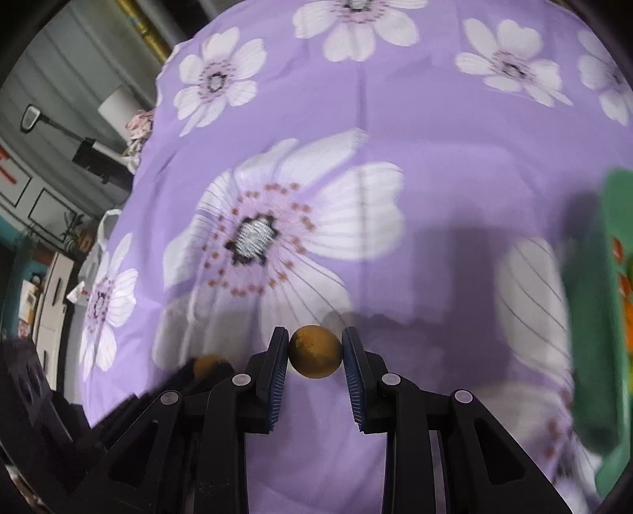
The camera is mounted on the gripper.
[request] For my depth test, please say which of the spot at pixel (x=434, y=119) and the spot at pixel (x=333, y=74) is the farther object.
[a] the spot at pixel (x=434, y=119) [b] the spot at pixel (x=333, y=74)
[reply] [b]
[request] So how far away from us is the spot at pixel (x=386, y=131) in this picture?
[a] 19.1 centimetres [b] 99.2 centimetres [c] 57.3 centimetres [d] 33.1 centimetres
[reply] [a]
[request] Need depth of the spot at pixel (x=323, y=78) from the camera.
[a] 30.2 centimetres [b] 71.3 centimetres [c] 46.4 centimetres [d] 109.7 centimetres
[reply] [a]
[request] Depth estimate for the spot at pixel (x=194, y=259), please.
[a] 19.7 centimetres [b] 34.0 centimetres
[reply] [a]
[request] the depth at the spot at pixel (x=169, y=333)?
[a] 16.9 centimetres [b] 30.4 centimetres
[reply] [a]
[request] What's the 3D distance the spot at pixel (x=333, y=74) to the spot at pixel (x=409, y=145)?
[a] 25.8 centimetres [b] 55.6 centimetres
[reply] [a]
